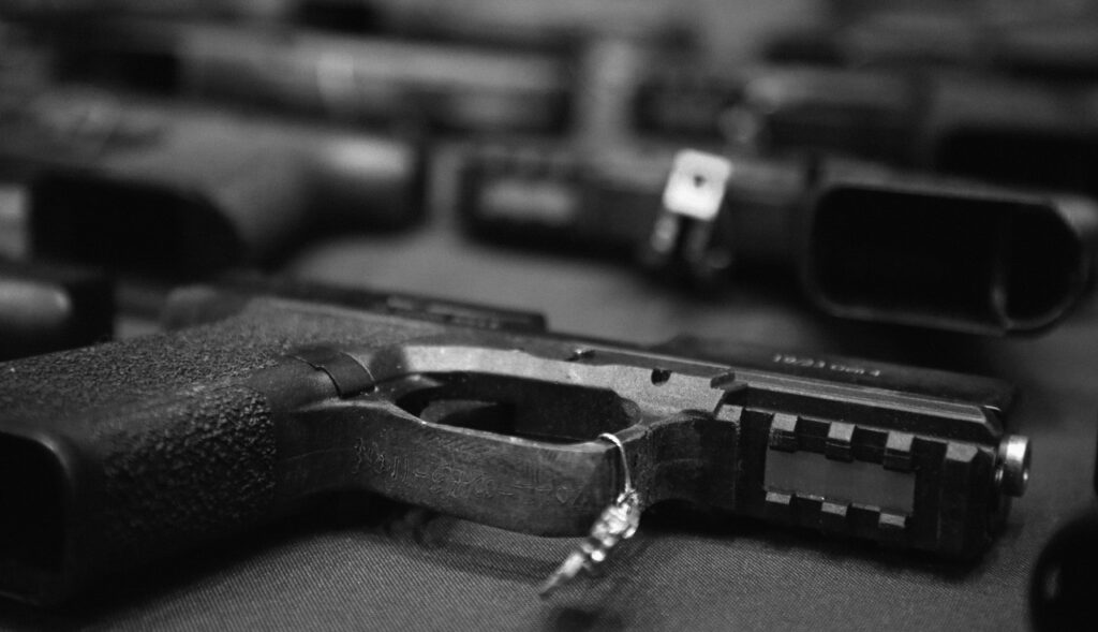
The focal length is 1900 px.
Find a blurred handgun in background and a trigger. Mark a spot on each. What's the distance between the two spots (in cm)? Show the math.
Blurred handgun in background: pixel (322, 72), depth ≈ 57.4 cm
Trigger: pixel (470, 414), depth ≈ 34.4 cm
Difference across the image ≈ 10.7 cm
Depth difference = 57.4 - 34.4 = 23.0 cm
Distance = √(difference across the image² + depth difference²) = √(10.7² + 23.0²) = 25.4 cm
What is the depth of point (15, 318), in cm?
38.2
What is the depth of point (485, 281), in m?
0.49
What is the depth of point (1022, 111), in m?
0.51
